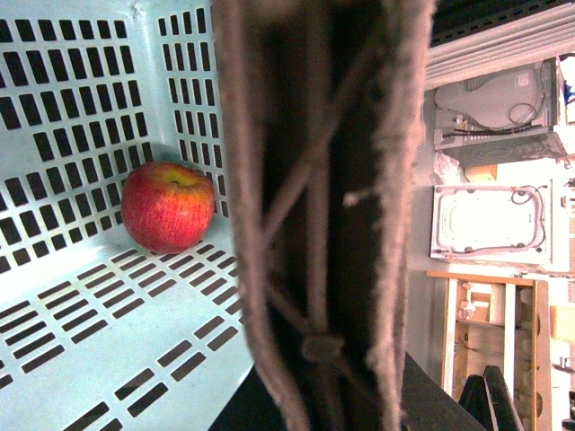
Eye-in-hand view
In reality, the apple is 7.2 cm wide.
The direct distance between the apple at (166, 197) and the basket at (122, 334) works out to 10.5 cm.
The camera sees the basket at a depth of 24.8 cm.
